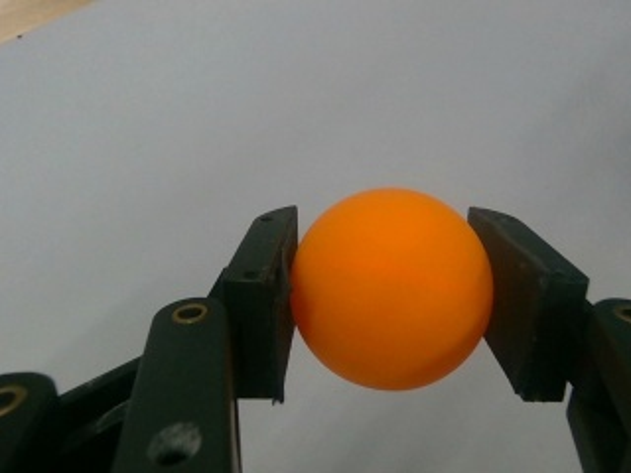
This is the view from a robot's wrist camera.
> At what distance from the camera does pixel x=257, y=135 appear? A rough figure will do. Tell me briefly.
Looks like 24 centimetres.
> Guess how far pixel x=176, y=274 is from the lens. A rough figure will do. Tell me briefly.
Depth: 20 centimetres.
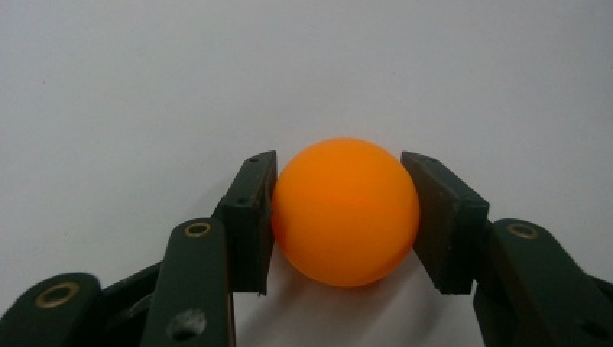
> At what distance from the camera does the orange ball at x=346, y=211 appear? A rough figure will do. Tell me briefly.
Looks like 7 centimetres.
> Guess how far pixel x=61, y=91 is from the lens. A rough figure will do. Tell me briefly.
Depth: 15 centimetres.
